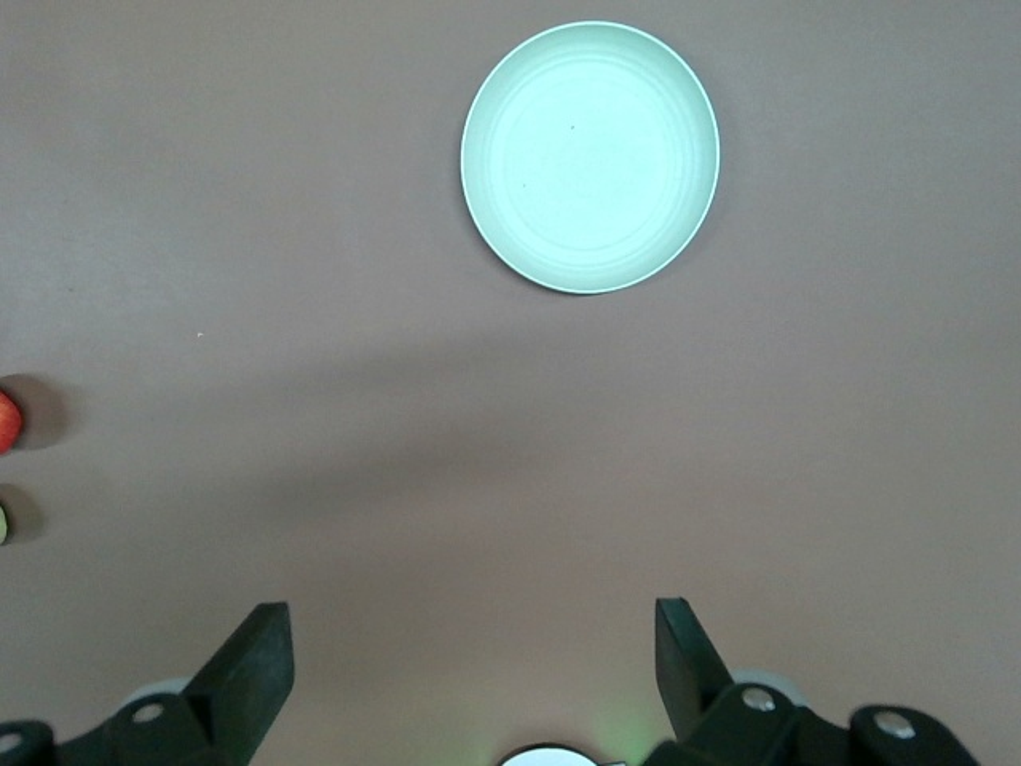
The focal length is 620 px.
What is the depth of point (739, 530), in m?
0.633
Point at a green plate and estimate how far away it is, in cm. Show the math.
Position in the image: (591, 155)
Endpoints: (495, 252), (684, 62)
Span in pixels = √((684 - 495)² + (252 - 62)²) = 268 px
Real span ≈ 22.8 cm
Distance from the camera = focal length × real span / span in pixels = 620 × 22.8 / 268 = 52.7 cm
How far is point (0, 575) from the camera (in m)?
0.649
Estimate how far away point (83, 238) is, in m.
0.569
